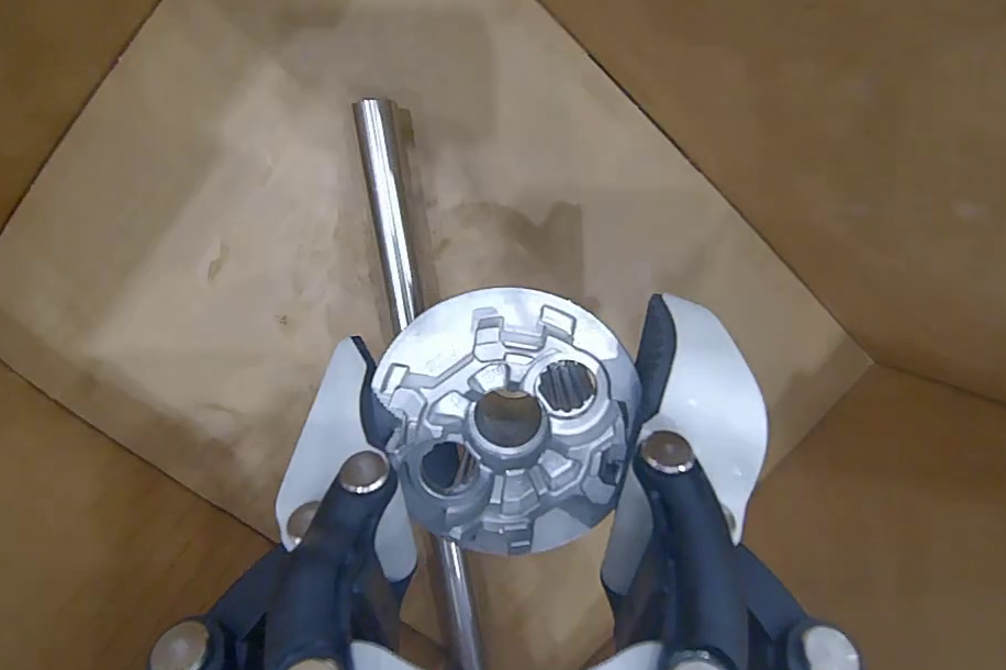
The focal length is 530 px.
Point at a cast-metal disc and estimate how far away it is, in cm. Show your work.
Location: (499, 439)
Edge pixels: (482, 290), (545, 549)
Span in the image = √((545 - 482)² + (549 - 290)²) = 267 px
Physical span ≈ 5.6 cm
Distance from the camera = focal length · physical span / span in the image = 530 · 5.6 / 267 = 11.1 cm
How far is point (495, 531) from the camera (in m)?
0.113
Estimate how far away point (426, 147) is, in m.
0.183
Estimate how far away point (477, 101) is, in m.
0.181
